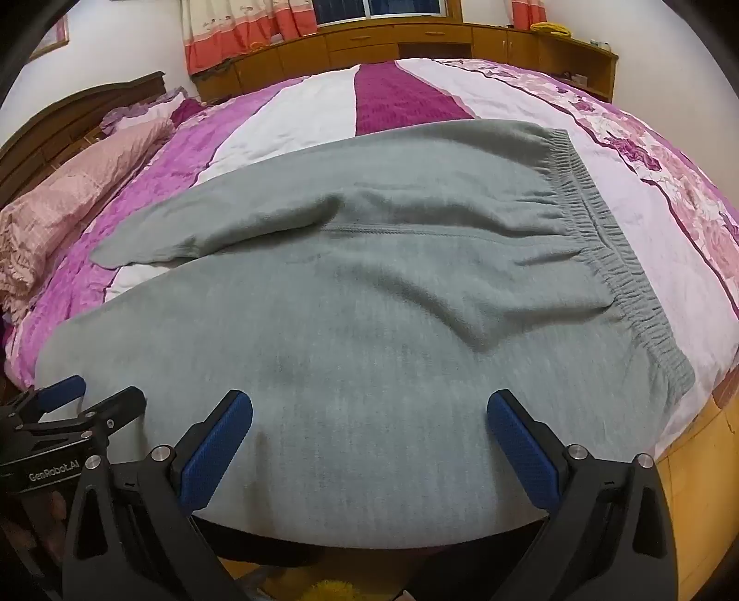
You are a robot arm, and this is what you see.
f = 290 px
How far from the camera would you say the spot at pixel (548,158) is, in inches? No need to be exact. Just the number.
8
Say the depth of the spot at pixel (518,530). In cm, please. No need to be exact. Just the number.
8
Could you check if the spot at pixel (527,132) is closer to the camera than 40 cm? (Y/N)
Y.
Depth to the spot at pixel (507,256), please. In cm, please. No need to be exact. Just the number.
16
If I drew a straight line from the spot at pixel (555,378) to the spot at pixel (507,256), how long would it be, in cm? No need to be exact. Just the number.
8
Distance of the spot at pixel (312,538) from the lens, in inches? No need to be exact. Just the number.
4
